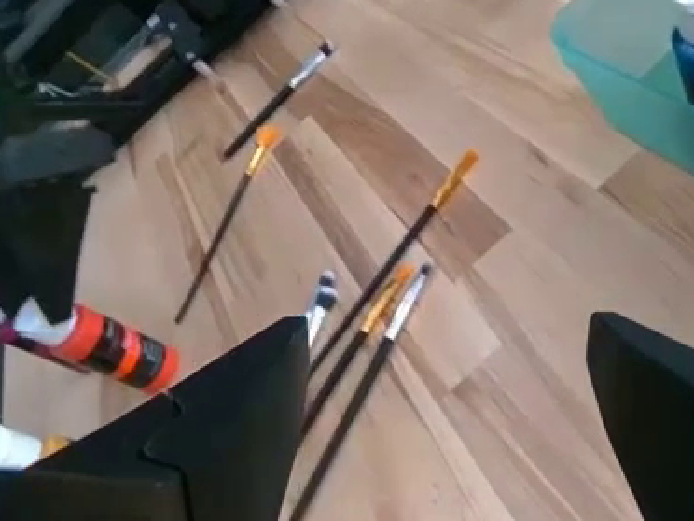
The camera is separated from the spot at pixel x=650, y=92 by 234 mm.
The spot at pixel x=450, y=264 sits 333 mm from the camera.
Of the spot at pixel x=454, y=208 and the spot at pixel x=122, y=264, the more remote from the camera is the spot at pixel x=122, y=264.
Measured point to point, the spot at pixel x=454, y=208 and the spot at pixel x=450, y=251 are 30 mm apart.
